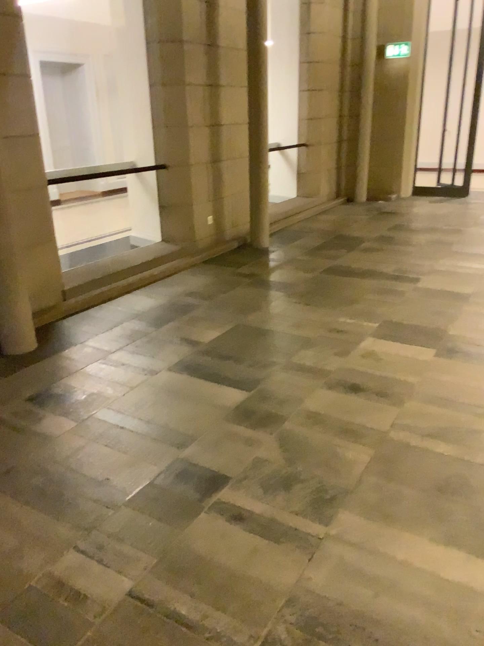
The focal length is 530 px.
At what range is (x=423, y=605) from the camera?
165 centimetres

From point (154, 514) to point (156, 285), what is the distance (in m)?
2.96

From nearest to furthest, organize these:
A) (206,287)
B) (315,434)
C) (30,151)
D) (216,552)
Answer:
(216,552) < (315,434) < (30,151) < (206,287)

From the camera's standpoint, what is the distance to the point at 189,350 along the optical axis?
137 inches

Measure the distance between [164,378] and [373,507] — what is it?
1473 millimetres

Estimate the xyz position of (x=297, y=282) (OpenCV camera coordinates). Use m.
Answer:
(0.51, -0.30, 4.78)

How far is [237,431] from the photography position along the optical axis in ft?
8.53

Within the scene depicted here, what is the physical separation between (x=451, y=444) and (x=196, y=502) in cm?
119

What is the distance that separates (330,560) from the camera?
1.82 meters

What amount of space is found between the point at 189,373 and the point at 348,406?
96 centimetres

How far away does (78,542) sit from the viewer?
6.30ft

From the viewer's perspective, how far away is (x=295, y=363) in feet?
10.8

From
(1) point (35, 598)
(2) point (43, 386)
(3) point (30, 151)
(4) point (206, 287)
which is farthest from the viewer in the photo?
(4) point (206, 287)

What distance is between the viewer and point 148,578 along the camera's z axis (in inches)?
69.5

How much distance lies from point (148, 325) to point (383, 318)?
172cm

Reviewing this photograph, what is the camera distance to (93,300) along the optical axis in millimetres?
4371

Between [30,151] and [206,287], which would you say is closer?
[30,151]

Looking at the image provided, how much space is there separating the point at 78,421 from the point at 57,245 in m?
2.46

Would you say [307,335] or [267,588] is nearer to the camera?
[267,588]

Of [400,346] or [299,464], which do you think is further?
[400,346]

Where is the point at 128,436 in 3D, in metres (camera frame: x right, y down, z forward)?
(-0.54, 0.58, 2.56)

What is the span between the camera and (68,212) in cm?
475

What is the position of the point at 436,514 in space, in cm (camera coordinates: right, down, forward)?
(74, 75, 202)
